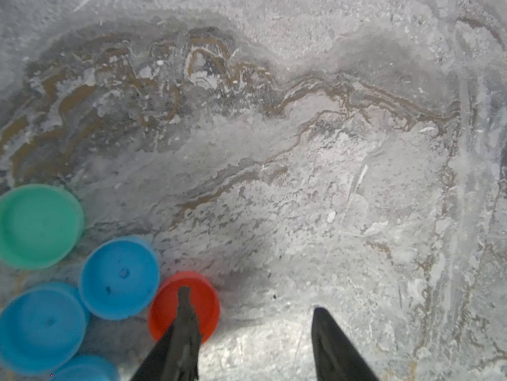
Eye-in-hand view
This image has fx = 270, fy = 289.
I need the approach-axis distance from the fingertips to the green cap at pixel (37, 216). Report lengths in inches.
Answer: Approximately 0.6 in.
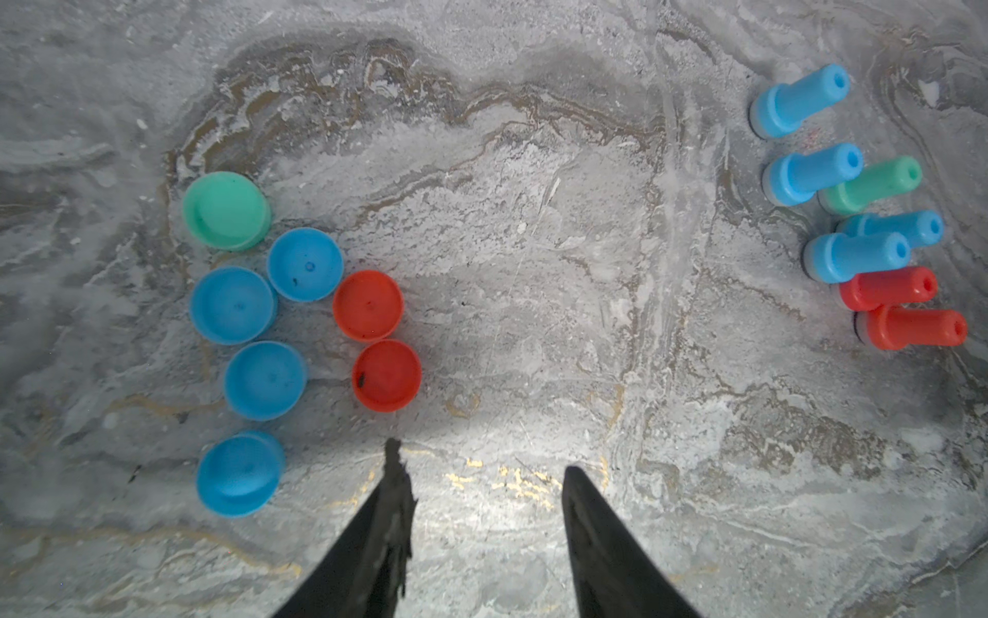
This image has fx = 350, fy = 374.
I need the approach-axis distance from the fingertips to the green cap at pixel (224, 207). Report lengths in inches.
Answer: Approximately 2.5 in.
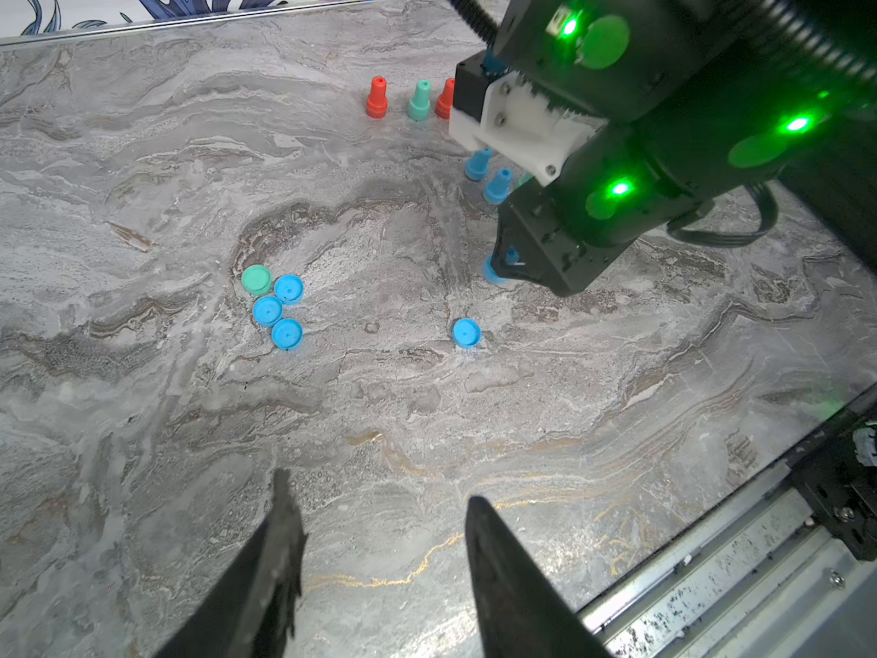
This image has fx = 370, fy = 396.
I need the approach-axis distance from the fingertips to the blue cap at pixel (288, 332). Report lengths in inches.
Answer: Approximately 8.5 in.
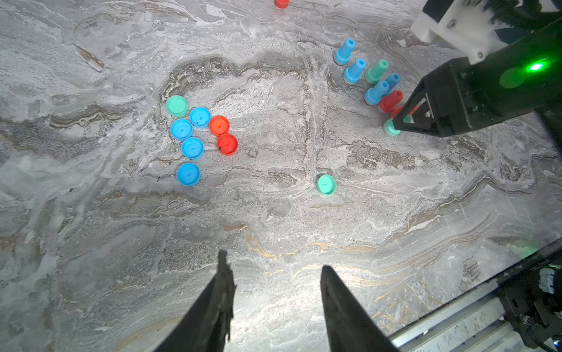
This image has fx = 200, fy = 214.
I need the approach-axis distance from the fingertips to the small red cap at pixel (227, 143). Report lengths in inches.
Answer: Approximately 7.0 in.
